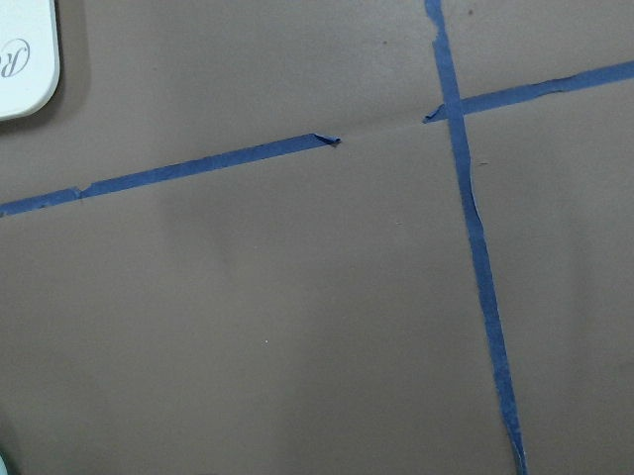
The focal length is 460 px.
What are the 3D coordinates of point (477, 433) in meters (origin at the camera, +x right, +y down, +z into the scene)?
(0.099, 0.123, 0.285)

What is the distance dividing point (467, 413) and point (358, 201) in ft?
0.492

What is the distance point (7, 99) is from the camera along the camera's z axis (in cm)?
34.1

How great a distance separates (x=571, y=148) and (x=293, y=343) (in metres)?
0.213

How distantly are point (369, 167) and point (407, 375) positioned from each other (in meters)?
0.136

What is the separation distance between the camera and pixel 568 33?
0.278 m

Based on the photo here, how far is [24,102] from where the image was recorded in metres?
0.337

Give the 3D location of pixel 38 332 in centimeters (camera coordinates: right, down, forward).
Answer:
(-21.0, 7.3, 34.3)

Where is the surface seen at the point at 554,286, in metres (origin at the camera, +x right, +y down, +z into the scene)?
(0.143, 0.031, 0.278)

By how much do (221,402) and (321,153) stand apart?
18.3 cm

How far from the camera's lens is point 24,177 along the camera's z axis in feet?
1.134

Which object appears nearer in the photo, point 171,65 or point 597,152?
point 597,152

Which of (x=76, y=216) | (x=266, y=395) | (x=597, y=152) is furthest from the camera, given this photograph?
(x=76, y=216)

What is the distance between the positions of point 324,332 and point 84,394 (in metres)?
0.186

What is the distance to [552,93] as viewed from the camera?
0.915 ft

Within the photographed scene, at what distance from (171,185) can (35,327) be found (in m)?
0.152

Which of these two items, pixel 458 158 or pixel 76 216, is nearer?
pixel 458 158

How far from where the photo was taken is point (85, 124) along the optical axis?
1.104 ft

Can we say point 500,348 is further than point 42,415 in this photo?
No

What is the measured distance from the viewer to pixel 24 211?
0.346 metres

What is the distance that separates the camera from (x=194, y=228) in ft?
1.052

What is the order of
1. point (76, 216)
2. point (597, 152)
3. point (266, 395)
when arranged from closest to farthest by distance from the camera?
1. point (597, 152)
2. point (266, 395)
3. point (76, 216)

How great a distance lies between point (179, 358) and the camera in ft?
1.056
